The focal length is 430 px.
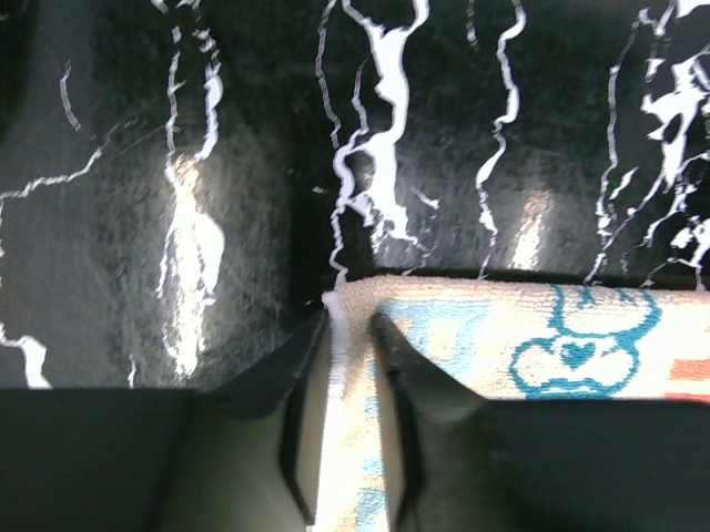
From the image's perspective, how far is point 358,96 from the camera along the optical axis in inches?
5.05

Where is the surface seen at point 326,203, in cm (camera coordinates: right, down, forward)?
(-1.0, -2.1, 13.8)

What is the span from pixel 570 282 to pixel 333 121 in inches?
4.08

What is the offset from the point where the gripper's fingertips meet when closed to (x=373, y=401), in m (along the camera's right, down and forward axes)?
(0.008, 0.029, 0.009)

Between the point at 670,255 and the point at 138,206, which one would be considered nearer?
the point at 138,206

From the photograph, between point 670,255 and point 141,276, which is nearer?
point 141,276

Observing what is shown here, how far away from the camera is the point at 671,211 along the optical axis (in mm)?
154

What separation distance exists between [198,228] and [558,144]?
0.12 meters

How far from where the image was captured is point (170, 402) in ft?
0.11

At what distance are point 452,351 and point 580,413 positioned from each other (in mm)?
124

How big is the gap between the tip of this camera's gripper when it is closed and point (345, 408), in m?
0.03

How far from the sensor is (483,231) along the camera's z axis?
0.486 ft

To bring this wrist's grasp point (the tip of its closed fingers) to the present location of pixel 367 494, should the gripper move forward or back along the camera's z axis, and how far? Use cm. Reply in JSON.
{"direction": "forward", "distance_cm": 2.1}

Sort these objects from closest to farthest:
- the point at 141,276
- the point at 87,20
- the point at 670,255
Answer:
the point at 87,20
the point at 141,276
the point at 670,255

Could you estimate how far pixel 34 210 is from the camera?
12.8 cm

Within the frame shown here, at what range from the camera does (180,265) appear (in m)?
0.14

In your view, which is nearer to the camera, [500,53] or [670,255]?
[500,53]

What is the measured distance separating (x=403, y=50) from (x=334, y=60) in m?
0.02

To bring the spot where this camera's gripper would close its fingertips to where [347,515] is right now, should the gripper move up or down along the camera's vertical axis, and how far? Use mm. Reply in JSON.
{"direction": "down", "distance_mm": 79}

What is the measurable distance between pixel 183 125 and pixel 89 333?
7.7 centimetres

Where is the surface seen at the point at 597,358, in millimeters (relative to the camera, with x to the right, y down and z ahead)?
(91, 33, 162)

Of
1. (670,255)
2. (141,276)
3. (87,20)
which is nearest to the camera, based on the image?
(87,20)

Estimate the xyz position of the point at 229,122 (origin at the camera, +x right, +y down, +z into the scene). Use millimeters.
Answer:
(-37, -43, 127)

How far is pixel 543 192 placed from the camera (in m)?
0.15

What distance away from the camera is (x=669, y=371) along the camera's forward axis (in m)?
0.17

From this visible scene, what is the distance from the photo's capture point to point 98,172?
4.99 inches
